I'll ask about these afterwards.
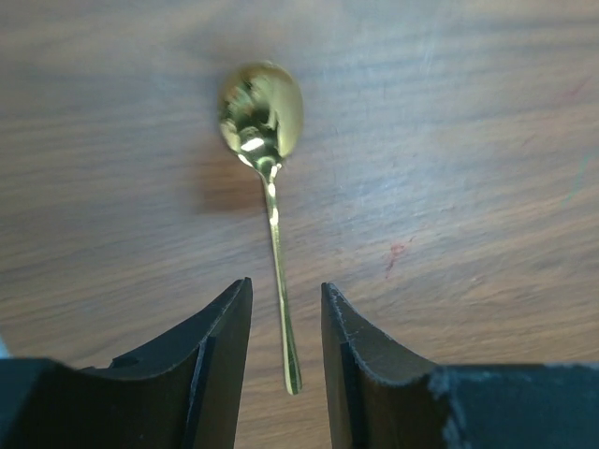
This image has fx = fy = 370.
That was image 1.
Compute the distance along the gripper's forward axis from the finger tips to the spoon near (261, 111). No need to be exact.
0.06 m.
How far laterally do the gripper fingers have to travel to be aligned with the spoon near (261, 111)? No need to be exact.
Left by 0.01 m.
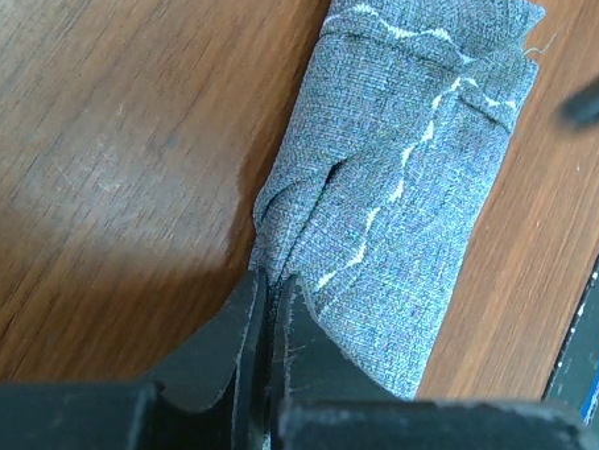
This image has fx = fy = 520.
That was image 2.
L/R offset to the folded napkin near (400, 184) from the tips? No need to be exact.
Right by 0.04 m.
